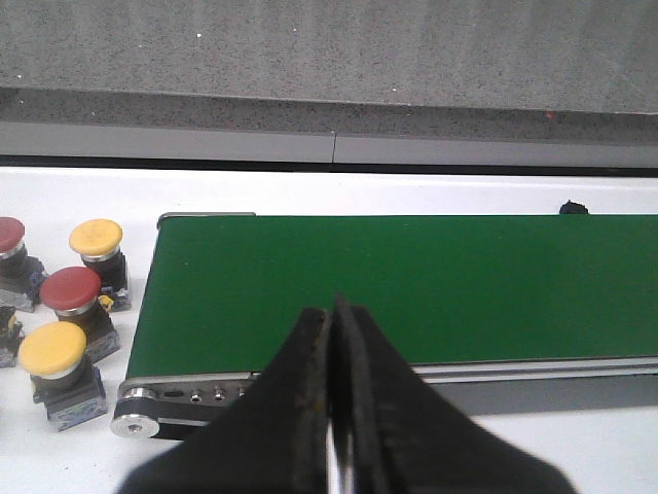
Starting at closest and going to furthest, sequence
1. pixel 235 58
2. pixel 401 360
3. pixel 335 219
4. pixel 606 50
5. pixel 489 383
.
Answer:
pixel 401 360, pixel 489 383, pixel 335 219, pixel 235 58, pixel 606 50

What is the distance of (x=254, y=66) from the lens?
1.887 ft

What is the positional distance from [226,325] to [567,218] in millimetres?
314

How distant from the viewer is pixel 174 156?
57.6cm

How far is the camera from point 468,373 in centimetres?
34.2

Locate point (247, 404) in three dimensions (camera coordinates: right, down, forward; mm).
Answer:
(-12, 25, 71)

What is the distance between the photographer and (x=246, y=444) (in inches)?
2.40

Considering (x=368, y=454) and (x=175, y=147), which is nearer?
(x=368, y=454)

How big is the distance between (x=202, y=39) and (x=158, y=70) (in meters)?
0.096

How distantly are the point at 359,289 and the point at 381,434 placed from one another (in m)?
0.315

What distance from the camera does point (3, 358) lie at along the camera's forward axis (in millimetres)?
375

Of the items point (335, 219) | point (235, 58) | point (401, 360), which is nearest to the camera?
point (401, 360)

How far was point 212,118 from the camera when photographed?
538 millimetres

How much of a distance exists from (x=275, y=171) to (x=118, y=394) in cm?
33.9

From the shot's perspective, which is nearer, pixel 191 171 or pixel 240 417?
pixel 240 417

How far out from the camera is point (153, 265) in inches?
14.96

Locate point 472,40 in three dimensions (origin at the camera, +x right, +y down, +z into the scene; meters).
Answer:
(0.193, -0.249, 0.689)

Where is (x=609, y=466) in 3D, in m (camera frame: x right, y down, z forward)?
(0.199, 0.172, 0.361)

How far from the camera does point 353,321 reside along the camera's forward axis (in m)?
0.104

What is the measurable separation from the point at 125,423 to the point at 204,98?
0.333 metres

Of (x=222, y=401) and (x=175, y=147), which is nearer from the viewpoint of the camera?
(x=222, y=401)

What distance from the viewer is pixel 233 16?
0.679m

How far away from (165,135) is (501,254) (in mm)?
370
